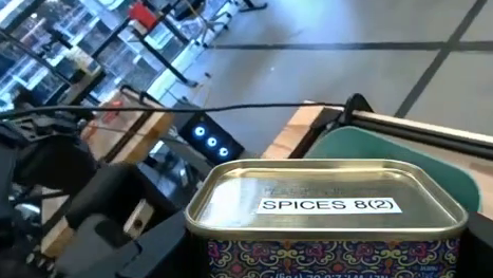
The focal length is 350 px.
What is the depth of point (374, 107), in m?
2.033
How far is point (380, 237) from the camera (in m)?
0.075
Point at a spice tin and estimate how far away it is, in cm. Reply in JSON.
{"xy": [325, 243], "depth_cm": 7.5}
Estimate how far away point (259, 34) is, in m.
3.934
